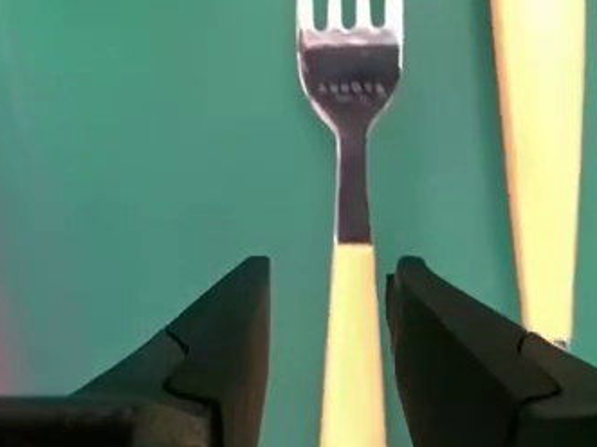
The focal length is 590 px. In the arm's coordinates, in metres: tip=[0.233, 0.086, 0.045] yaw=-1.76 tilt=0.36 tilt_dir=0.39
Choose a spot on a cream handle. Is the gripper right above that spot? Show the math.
Cream handle: at (354, 343)
Spot straight below the gripper: (341, 254)
Gap right in the picture ≈ 0.004 m
Gap up in the picture ≈ -0.021 m
Picture right, in the arm's axes = (cos(yaw), sin(yaw)) = (cos(-1.76), sin(-1.76)) = (-0.188, -0.982)
Picture up, in the arm's axes = (-sin(yaw), cos(yaw)) = (0.982, -0.188)
Move = gap right × picture right + gap up × picture up = 0.004 × (-0.188, -0.982) + (-0.021) × (0.982, -0.188) = (-0.021, 0.000) m
Goal = tip + move = (0.233, 0.086) + (-0.021, 0.000) = (0.212, 0.086) m
Length of the move = √((-0.021)² + 0.000²) = 0.021 m
Lined up (within 0.02 m)? 0.021 ≥ 0.02, so no
